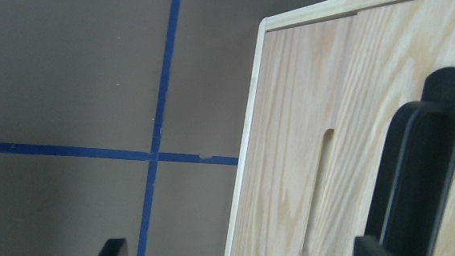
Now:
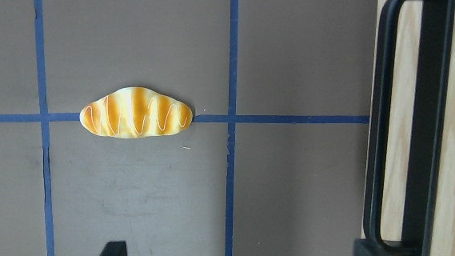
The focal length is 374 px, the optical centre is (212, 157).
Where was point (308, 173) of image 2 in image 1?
[12, 216]
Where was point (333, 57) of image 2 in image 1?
[49, 69]
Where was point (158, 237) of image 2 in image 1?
out of view
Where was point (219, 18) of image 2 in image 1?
out of view
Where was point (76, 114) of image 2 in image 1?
out of view
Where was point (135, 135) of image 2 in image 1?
out of view
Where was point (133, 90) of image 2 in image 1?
out of view
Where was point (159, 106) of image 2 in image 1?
out of view
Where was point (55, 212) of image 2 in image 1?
out of view
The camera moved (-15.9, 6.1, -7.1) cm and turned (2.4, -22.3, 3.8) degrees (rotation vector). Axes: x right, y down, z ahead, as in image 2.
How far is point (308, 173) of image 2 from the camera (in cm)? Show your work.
Match in image 1: (12, 216)
Lens distortion: small
Without the rotation = (12, 216) rotated by (-2.4, 22.3, -3.8) degrees = (177, 232)
Disparity in x = 177 - 308 = -131 px
Pixels from centre = 177 - 212 = -35 px
Depth = (focal length × move right - pixels from centre × move ahead) / disparity = (374 × (-15.9) - (-35) × (-7.1)) / (-131) = (-5946.6 - 248.5) / (-131) = -6195.1 / (-131) = 47.3 cm
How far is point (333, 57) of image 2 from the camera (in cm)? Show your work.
Match in image 1: (49, 69)
Lens distortion: small
Without the rotation = (49, 69) rotated by (-2.4, 22.3, -3.8) degrees = (200, 98)
Disparity in x = 200 - 333 = -133 px
Pixels from centre = 200 - 212 = -12 px
Depth = (focal length × move right - pixels from centre × move ahead) / disparity = (374 × (-15.9) - (-12) × (-7.1)) / (-133) = (-5946.6 - 85.2) / (-133) = -6031.8 / (-133) = 45.4 cm
